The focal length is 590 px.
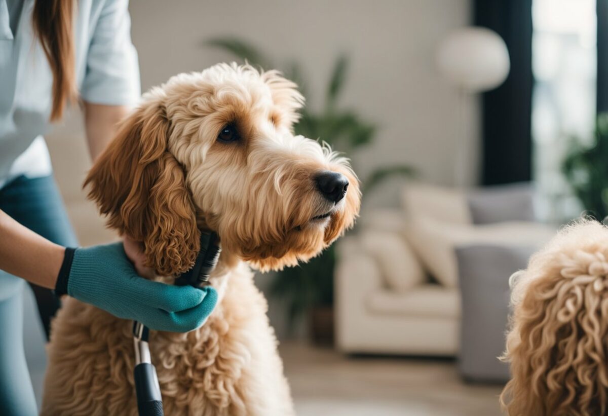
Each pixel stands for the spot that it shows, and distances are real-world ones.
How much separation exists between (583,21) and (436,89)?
1276 millimetres

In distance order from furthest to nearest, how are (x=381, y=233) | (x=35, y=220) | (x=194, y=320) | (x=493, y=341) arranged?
(x=381, y=233)
(x=493, y=341)
(x=35, y=220)
(x=194, y=320)

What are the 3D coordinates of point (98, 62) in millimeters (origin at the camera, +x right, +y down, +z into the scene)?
(-485, -343, 1387)

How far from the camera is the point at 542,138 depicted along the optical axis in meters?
5.02

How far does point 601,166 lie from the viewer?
13.9ft

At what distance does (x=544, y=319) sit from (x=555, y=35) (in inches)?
185

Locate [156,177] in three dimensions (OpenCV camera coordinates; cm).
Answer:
(-28, -6, 112)

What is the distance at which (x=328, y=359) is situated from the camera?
3.97m

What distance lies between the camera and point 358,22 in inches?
204

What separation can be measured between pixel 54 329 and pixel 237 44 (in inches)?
154

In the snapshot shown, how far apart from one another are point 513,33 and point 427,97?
2.86 ft

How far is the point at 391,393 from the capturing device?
125 inches

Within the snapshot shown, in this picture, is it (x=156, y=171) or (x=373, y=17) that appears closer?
(x=156, y=171)

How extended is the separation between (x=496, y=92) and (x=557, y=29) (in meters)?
0.69

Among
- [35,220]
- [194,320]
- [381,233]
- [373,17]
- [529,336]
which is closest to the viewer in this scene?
[529,336]

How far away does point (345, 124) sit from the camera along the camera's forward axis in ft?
15.0

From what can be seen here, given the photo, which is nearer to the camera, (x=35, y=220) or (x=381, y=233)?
(x=35, y=220)

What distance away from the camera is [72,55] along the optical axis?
1227mm

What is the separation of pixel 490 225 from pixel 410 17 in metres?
2.13

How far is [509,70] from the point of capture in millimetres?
4906

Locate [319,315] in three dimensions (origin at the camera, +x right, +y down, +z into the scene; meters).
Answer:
(0.12, 0.82, 4.45)

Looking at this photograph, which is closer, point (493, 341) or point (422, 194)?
point (493, 341)

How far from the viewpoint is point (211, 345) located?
117 cm
